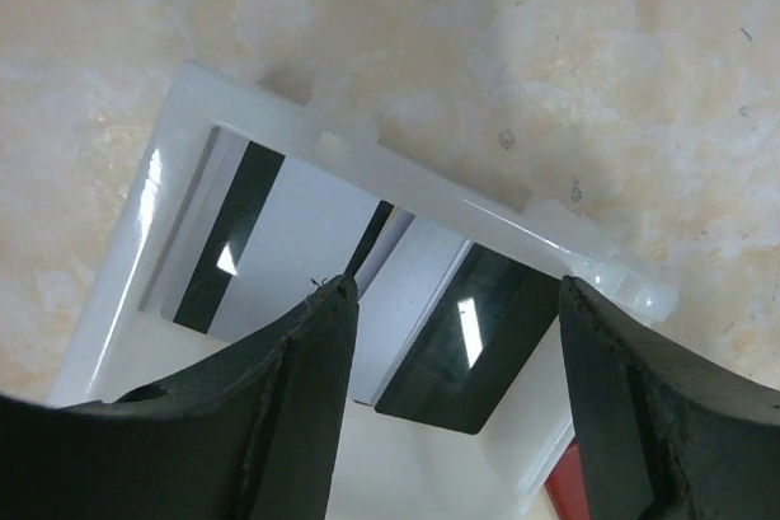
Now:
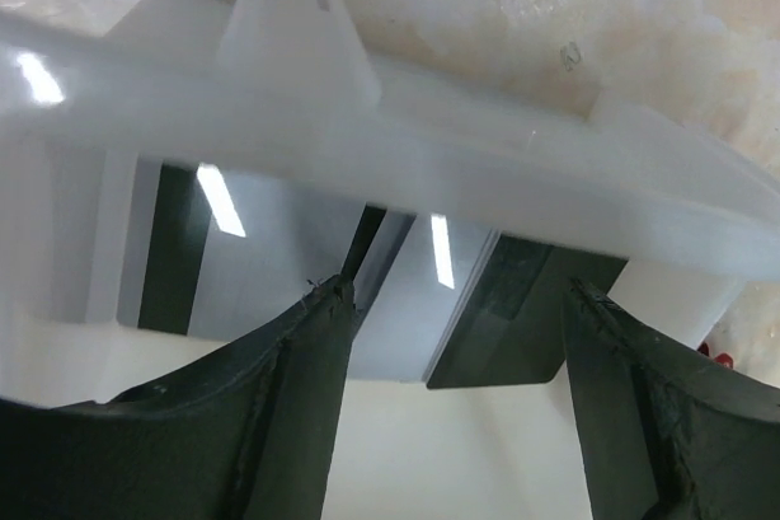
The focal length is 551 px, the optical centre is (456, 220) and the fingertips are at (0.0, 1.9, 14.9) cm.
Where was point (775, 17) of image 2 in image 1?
[658, 108]
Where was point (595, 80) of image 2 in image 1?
[527, 155]
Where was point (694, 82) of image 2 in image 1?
[605, 155]
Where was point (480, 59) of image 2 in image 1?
[441, 140]
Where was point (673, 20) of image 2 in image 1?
[580, 112]
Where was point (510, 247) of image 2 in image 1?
[457, 290]
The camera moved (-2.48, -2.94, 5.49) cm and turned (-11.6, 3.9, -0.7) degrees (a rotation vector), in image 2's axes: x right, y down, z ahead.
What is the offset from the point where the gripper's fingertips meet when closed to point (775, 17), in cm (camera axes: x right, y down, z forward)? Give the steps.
In image 1: (658, 108)
Lens distortion: small
Without the rotation = (658, 108) rotated by (11.6, -3.9, 0.7) degrees = (630, -8)
Disparity in x = 630 − 775 = -145 px
Pixels from centre = 630 − 456 = 174 px
Depth = (focal length × move right − pixels from centre × move ahead) / disparity = (551 × (-2.48) − 174 × 5.49) / (-145) = (-1366.48 − 955.26) / (-145) = -2321.74 / (-145) = 16.0 cm
Right of the camera ≈ 9.4 cm
Down from the camera ≈ -6.0 cm
From the fingertips = (right, down, depth) − fingertips = (9.4, -6.0, 16.0) − (0.0, 1.9, 14.9) = (9.4, -7.9, 1.1) cm
Would closing now pinch that exact spot? no
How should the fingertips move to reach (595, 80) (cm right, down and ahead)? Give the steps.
In image 1: (527, 155)
Lens distortion: small
Without the rotation = (527, 155) rotated by (11.6, -3.9, 0.7) degrees = (493, 39)
Disparity in x = 493 − 595 = -102 px
Pixels from centre = 493 − 456 = 37 px
Depth = (focal length × move right − pixels from centre × move ahead) / disparity = (551 × (-2.48) − 37 × 5.49) / (-102) = (-1366.48 − 203.13) / (-102) = -1569.61 / (-102) = 15.4 cm
Right of the camera = (x − centre x) × depth / focal length = (595 − 456) × 15.4 / 551 = 3.9 cm
Down from the camera = (y − centre y) × depth / focal length = (80 − 220) × 15.4 / 551 = -3.9 cm
From the fingertips = (right, down, depth) − fingertips = (3.9, -3.9, 15.4) − (0.0, 1.9, 14.9) = (3.9, -5.8, 0.5) cm
Would closing now pinch that exact spot? no
